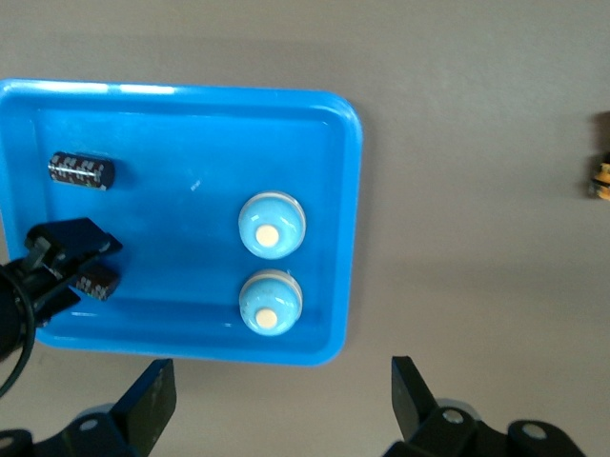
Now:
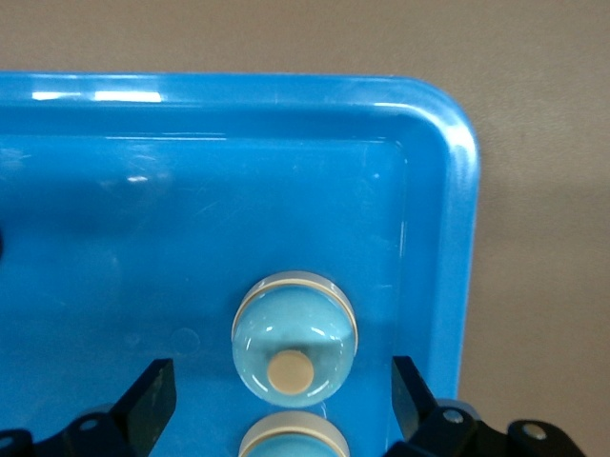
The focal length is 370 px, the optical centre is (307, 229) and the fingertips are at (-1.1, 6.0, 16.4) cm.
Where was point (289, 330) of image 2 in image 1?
[267, 217]
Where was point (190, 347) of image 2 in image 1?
[215, 231]
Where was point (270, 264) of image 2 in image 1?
[259, 186]
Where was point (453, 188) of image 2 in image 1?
[349, 147]
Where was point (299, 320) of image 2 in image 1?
[273, 212]
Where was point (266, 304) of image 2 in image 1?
[256, 205]
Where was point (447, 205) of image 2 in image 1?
[346, 156]
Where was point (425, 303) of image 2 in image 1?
[337, 207]
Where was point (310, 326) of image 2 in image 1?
[278, 215]
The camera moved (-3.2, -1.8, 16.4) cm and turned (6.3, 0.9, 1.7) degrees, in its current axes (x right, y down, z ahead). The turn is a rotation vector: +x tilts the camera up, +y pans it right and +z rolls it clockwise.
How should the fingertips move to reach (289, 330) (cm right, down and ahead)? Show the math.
Match in image 1: (267, 217)
Lens distortion: small
Corrected for the turn = (267, 217) rotated by (-6.3, -0.9, -1.7) degrees = (261, 259)
Disparity in y = 259 - 330 = -71 px
Pixels from centre = 259 - 229 = 30 px
Depth = (focal length · move down - pixels from centre · move ahead) / disparity = (370 · (-1.8) - 30 · 16.4) / (-71) = (-666 - 492) / (-71) = -1158 / (-71) = 16.3 cm
Right of the camera = (x - centre x) · depth / focal length = (289 - 307) · 16.3 / 370 = -0.8 cm
Down from the camera = (y - centre y) · depth / focal length = (330 - 229) · 16.3 / 370 = 4.4 cm
From the fingertips = (right, down, depth) - fingertips = (-0.8, 4.4, 16.3) - (-1.1, 6.0, 16.4) = (0.3, -1.6, -0.1) cm
Between the fingers? maybe
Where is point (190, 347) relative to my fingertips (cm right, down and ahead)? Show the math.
Match in image 1: (215, 231)
Lens distortion: small
Corrected for the turn = (215, 231) rotated by (-6.3, -0.9, -1.7) degrees = (209, 275)
Disparity in y = 275 - 347 = -72 px
Pixels from centre = 275 - 229 = 46 px
Depth = (focal length · move down - pixels from centre · move ahead) / disparity = (370 · (-1.8) - 46 · 16.4) / (-72) = (-666 - 754.4) / (-72) = -1420.4 / (-72) = 19.7 cm
Right of the camera = (x - centre x) · depth / focal length = (190 - 307) · 19.7 / 370 = -6.2 cm
Down from the camera = (y - centre y) · depth / focal length = (347 - 229) · 19.7 / 370 = 6.3 cm
From the fingertips = (right, down, depth) - fingertips = (-6.2, 6.3, 19.7) - (-1.1, 6.0, 16.4) = (-5.1, 0.3, 3.3) cm
Between the fingers? no
